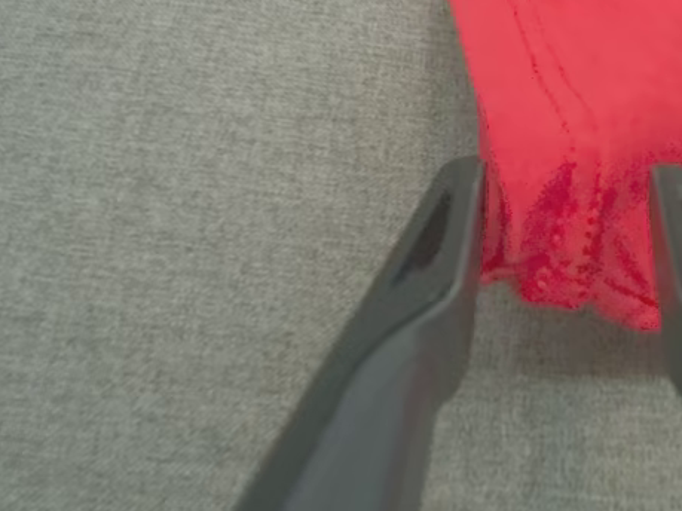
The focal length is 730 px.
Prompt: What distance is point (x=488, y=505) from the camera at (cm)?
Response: Around 13 cm.

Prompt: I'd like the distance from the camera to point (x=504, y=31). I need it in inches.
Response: I'd estimate 6 in.

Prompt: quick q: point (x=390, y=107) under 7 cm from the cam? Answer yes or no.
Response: No

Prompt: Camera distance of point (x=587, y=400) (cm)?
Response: That's 14 cm.

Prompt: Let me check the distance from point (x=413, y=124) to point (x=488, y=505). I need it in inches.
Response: Somewhere around 3 in.

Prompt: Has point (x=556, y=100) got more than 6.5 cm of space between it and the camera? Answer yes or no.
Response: Yes

